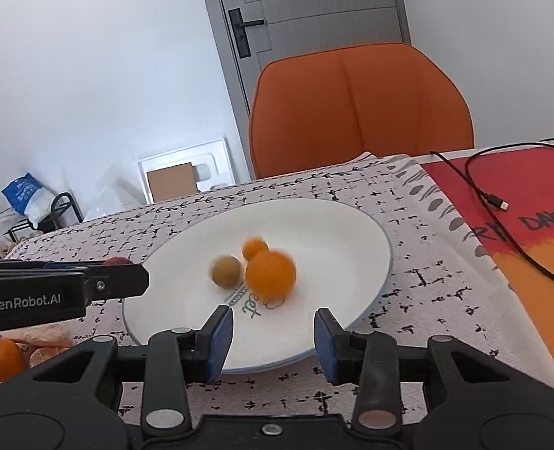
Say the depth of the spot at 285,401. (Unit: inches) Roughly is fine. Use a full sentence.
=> The z-distance from the camera to the spot at 285,401 is 8 in.
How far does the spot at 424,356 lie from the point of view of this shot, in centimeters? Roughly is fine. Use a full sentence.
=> From where the picture was taken, the spot at 424,356 is about 8 cm away.
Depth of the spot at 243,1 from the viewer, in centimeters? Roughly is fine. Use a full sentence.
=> The camera sees the spot at 243,1 at a depth of 139 cm.
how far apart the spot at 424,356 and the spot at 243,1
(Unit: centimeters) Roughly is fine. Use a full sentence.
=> The 3D distance between the spot at 424,356 and the spot at 243,1 comes to 168 cm.
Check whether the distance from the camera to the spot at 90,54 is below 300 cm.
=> yes
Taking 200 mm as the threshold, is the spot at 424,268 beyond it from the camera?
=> yes
